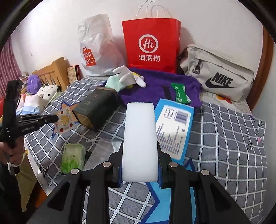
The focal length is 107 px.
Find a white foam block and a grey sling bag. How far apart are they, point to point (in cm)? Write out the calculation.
White foam block: pixel (139, 134), depth: about 9.3 cm
Grey sling bag: pixel (219, 75), depth: about 30.2 cm
Offset across the image: about 34.9 cm
Depth offset = 30.2 - 9.3 = 20.9 cm
Distance = sqrt(offset across the image^2 + depth offset^2) = sqrt(34.9^2 + 20.9^2) = 40.7 cm
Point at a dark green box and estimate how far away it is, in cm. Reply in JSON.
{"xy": [96, 108], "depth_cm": 24.9}
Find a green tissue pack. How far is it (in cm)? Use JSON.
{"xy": [73, 158], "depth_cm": 19.3}
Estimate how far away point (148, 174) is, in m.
0.07
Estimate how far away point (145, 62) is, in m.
0.43
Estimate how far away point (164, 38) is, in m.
0.32
